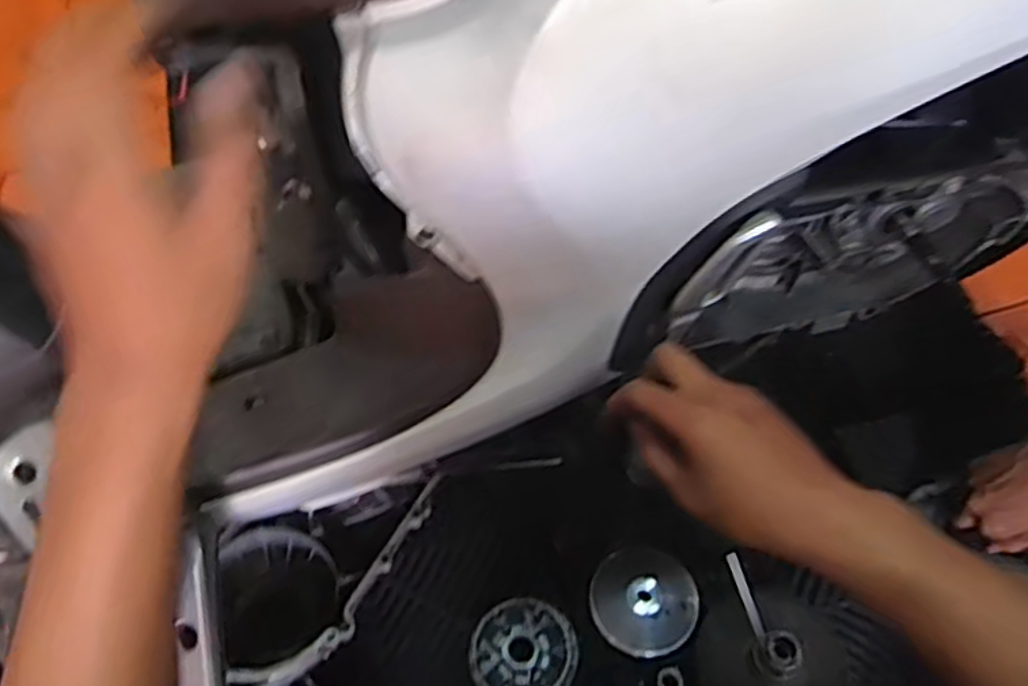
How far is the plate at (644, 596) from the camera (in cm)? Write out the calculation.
Edges: (644, 546), (644, 659)
Actual span ≈ 11.8 cm
Span in the image = 659 − 546 = 113 px
Focal length ≈ 790 px
Depth = focal length × actual span / span in the image = 790 × 11.8 / 113 = 82.5 cm
